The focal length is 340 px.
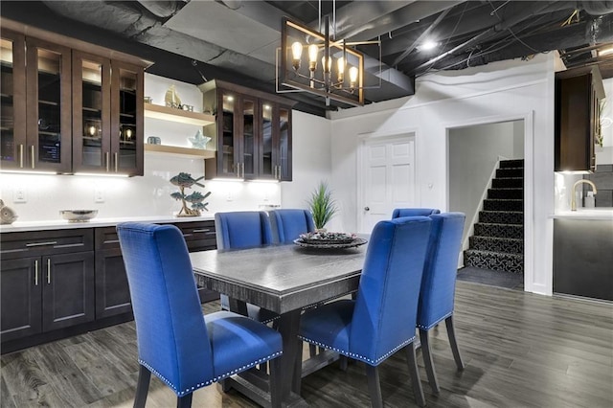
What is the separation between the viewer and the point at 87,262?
9.70 feet

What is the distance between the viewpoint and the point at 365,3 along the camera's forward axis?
285 centimetres

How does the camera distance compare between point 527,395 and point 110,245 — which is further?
point 110,245

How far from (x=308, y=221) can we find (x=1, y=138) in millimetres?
2631

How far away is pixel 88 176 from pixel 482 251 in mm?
5682

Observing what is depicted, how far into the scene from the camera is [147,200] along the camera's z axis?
152 inches

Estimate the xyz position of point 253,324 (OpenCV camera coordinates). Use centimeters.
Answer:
(-28, 62, 174)

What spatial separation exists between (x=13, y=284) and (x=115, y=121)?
1.65 m

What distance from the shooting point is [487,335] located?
9.44 ft

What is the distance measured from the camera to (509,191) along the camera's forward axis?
250 inches

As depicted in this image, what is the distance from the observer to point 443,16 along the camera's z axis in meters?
3.33

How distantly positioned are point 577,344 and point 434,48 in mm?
3426

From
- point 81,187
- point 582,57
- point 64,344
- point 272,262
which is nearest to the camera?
point 272,262

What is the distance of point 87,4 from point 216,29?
42.5 inches

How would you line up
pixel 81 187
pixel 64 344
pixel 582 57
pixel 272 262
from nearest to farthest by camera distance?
pixel 272 262, pixel 64 344, pixel 81 187, pixel 582 57

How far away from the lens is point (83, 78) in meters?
3.14

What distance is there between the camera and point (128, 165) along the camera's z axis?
3.42 metres

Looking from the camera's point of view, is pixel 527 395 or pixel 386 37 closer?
pixel 527 395

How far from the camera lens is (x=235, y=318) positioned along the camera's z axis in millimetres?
1812

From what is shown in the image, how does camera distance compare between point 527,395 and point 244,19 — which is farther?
point 244,19

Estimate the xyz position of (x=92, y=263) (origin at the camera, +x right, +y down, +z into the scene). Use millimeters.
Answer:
(-1899, 531, 2982)

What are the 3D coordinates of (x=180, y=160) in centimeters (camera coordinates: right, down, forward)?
(-156, -54, 416)

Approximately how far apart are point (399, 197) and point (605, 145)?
179 inches
